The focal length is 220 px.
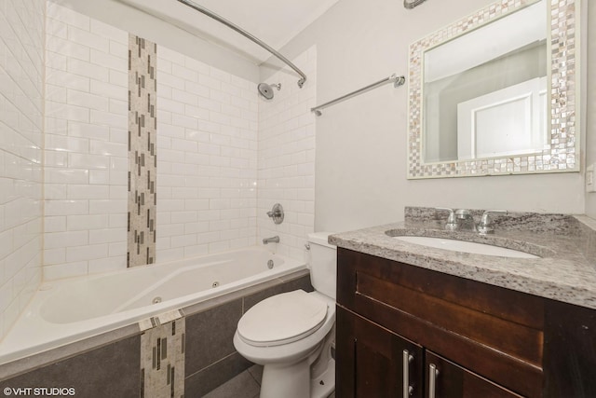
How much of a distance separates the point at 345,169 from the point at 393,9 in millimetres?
963

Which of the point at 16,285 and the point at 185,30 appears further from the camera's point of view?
the point at 185,30

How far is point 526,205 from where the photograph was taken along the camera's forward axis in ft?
2.88

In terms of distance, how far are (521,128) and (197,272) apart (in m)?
2.19

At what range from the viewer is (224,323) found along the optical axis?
3.89ft

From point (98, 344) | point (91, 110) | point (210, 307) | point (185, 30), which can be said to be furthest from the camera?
point (185, 30)

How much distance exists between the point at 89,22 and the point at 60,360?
1.95 meters

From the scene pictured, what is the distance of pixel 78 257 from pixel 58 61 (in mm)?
1252

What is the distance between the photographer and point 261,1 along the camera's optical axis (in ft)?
5.25

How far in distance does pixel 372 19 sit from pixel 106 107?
6.14 ft

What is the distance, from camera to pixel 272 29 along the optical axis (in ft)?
6.19

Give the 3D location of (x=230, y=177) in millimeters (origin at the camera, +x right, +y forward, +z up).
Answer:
(-666, 2158, 211)

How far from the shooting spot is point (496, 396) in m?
0.46

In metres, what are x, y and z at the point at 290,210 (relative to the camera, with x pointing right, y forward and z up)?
(-0.07, 1.97, -0.10)

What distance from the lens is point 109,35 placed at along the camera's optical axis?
1.53 m

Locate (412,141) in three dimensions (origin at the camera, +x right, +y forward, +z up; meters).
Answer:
(0.62, 1.19, 0.31)

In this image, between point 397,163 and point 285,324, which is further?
point 397,163

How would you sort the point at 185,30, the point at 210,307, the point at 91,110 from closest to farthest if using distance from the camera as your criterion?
1. the point at 210,307
2. the point at 91,110
3. the point at 185,30

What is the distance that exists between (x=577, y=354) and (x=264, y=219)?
207 centimetres

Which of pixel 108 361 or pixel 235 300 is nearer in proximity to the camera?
pixel 108 361

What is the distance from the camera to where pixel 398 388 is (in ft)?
2.03

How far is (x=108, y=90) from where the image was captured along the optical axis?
153cm

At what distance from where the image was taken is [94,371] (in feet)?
2.74
